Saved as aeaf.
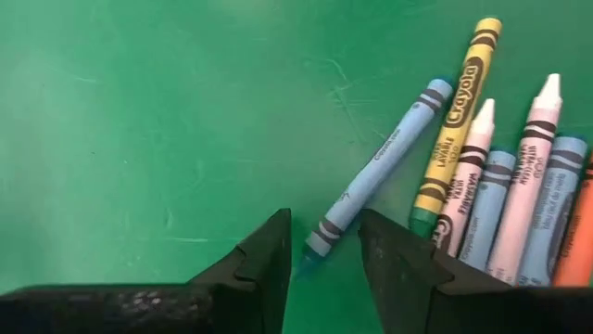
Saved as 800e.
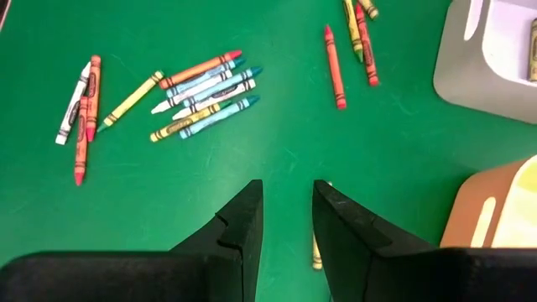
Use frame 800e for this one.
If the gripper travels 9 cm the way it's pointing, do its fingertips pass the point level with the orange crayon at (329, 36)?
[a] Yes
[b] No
b
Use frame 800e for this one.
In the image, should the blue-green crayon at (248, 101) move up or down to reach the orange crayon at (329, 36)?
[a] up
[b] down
a
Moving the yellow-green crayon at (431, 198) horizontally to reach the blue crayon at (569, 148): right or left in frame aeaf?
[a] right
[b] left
a
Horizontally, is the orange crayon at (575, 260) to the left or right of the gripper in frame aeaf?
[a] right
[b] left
a
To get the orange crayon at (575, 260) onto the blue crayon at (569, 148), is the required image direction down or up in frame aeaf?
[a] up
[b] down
a
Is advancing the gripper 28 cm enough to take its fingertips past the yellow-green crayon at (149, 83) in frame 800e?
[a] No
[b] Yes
b
